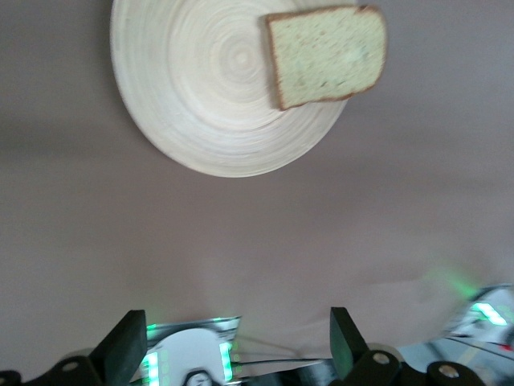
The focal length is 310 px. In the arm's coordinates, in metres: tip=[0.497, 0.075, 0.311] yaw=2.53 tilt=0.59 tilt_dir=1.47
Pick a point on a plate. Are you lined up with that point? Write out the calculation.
Plate: at (191, 59)
Going straight down, the gripper lands at: (177, 124)
Offset right in the picture ≈ 0.030 m
Offset up in the picture ≈ 0.072 m
Picture right, in the arm's axes = (cos(yaw), sin(yaw)) = (cos(2.53), sin(2.53)) = (-0.819, 0.574)
Picture up, in the arm's axes = (-sin(yaw), cos(yaw)) = (-0.574, -0.819)
Move = offset right × picture right + offset up × picture up = 0.030 × (-0.819, 0.574) + 0.072 × (-0.574, -0.819) = (-0.066, -0.042) m
New position = tip + move = (0.497, 0.075) + (-0.066, -0.042) = (0.431, 0.033) m
Length of the move = √((-0.066)² + (-0.042)²) = 0.078 m
Lined up (within 0.02 m)? 0.078 ≥ 0.02, so no
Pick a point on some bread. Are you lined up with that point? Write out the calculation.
Bread: at (327, 50)
Going straight down, the gripper lands at: (177, 124)
Offset right in the picture ≈ 0.192 m
Offset up in the picture ≈ 0.078 m
Picture right, in the arm's axes = (cos(yaw), sin(yaw)) = (cos(2.53), sin(2.53)) = (-0.819, 0.574)
Picture up, in the arm's axes = (-sin(yaw), cos(yaw)) = (-0.574, -0.819)
Move = offset right × picture right + offset up × picture up = 0.192 × (-0.819, 0.574) + 0.078 × (-0.574, -0.819) = (-0.202, 0.046) m
New position = tip + move = (0.497, 0.075) + (-0.202, 0.046) = (0.295, 0.121) m
Length of the move = √((-0.202)² + 0.046²) = 0.207 m
Lined up (within 0.02 m)? 0.207 ≥ 0.02, so no
